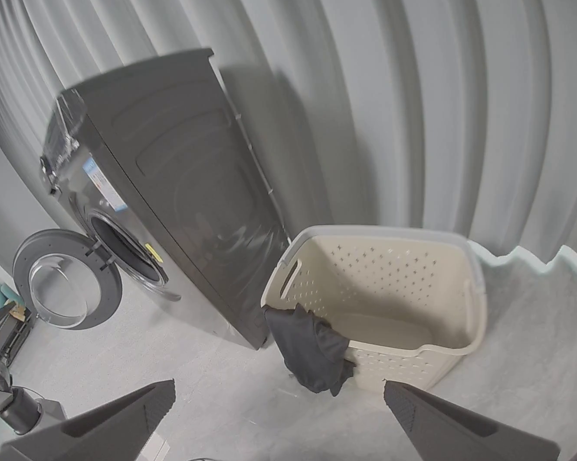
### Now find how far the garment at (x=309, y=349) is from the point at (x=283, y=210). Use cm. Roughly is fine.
64

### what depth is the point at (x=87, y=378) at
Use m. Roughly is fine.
0.79

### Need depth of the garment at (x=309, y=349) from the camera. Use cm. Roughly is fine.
36

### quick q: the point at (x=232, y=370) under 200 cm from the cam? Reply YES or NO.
YES

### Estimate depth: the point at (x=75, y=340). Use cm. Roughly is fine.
107

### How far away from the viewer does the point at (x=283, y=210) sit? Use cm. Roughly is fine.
93

